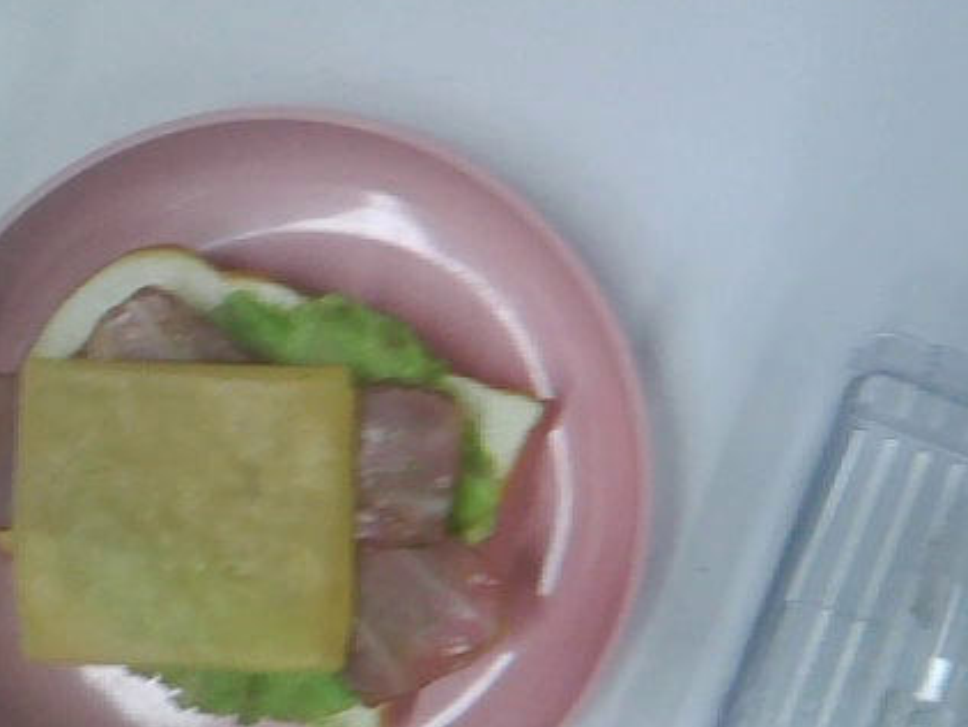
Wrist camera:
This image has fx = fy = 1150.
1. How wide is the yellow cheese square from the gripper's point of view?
approximately 8.5cm
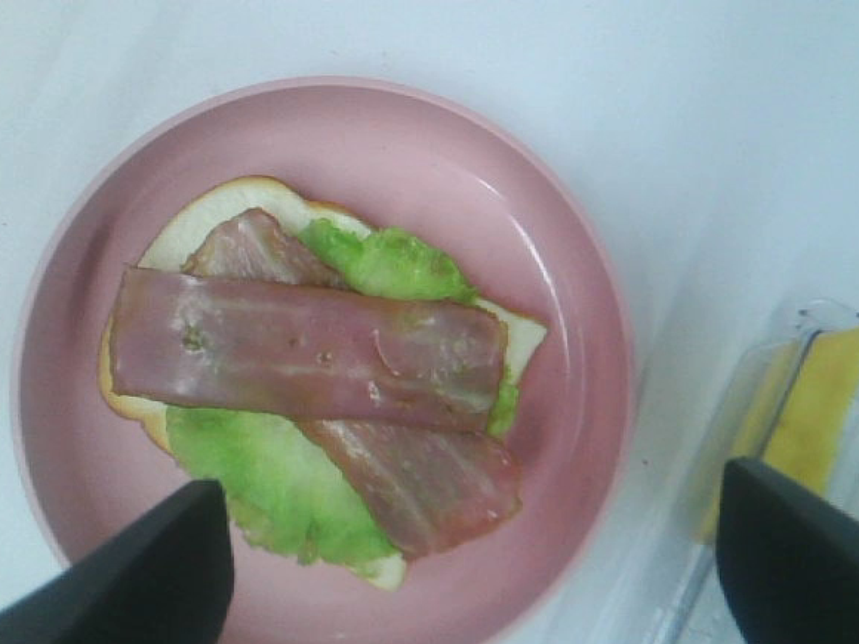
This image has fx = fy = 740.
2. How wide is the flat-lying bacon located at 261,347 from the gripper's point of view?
approximately 4.3cm
